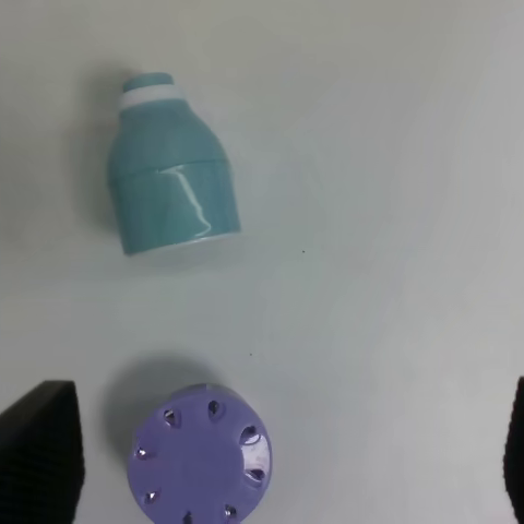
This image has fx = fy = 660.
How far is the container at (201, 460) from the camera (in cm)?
34.7
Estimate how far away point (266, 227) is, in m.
0.40
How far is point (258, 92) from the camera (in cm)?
40.2
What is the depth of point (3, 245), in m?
0.39
